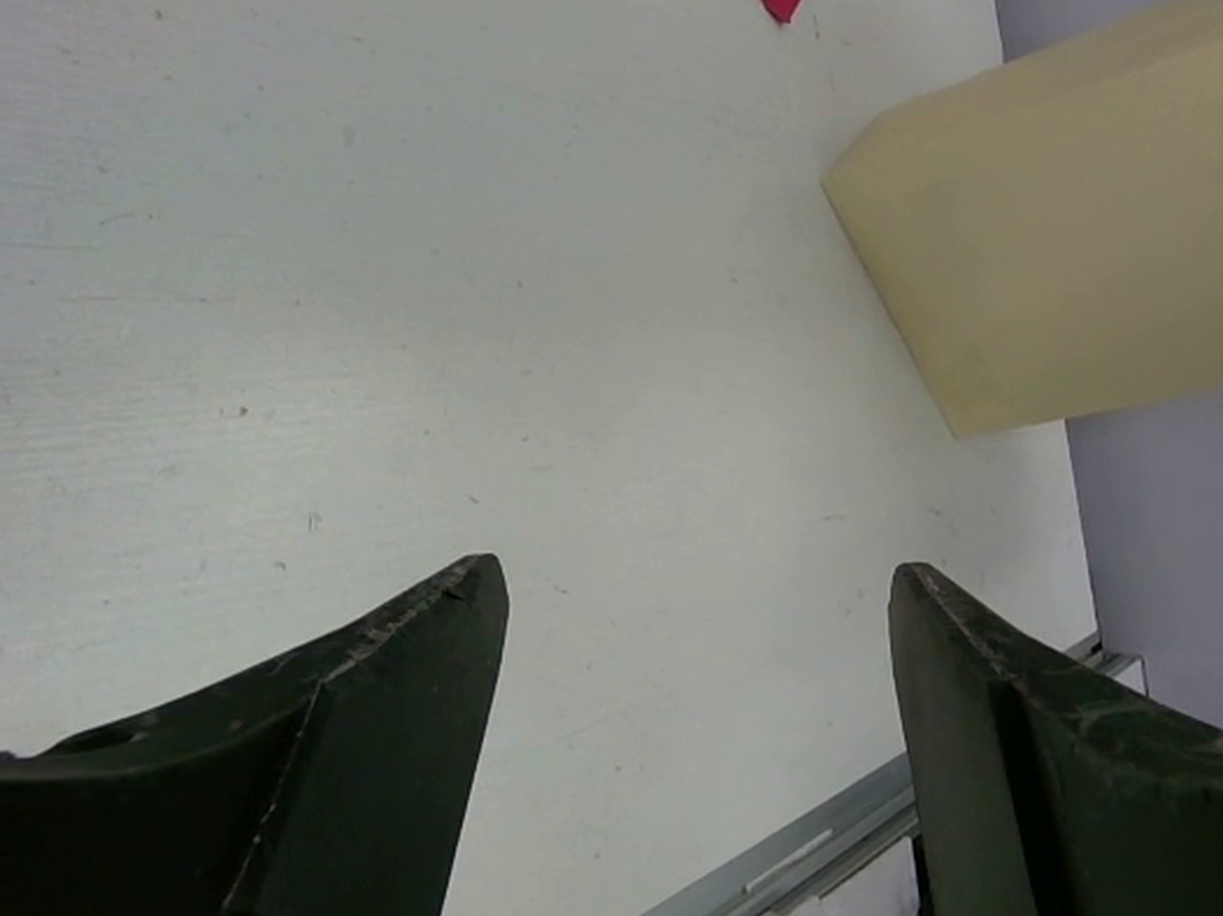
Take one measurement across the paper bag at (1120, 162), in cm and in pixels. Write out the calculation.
Actual span: about 20.7 cm
Edge pixels: (1073, 41), (1206, 386)
Span in the image = sqrt((1206 - 1073)^2 + (386 - 41)^2) = 370 px
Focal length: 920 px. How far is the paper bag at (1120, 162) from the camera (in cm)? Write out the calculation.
Distance from the camera = focal length * actual span / span in the image = 920 * 20.7 / 370 = 51.5 cm
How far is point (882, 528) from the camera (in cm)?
58.2
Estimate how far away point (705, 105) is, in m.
0.505
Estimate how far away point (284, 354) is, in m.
0.329
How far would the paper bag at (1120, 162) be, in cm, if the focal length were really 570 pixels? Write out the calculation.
Distance from the camera = focal length * actual span / span in the image = 570 * 20.7 / 370 = 31.9 cm
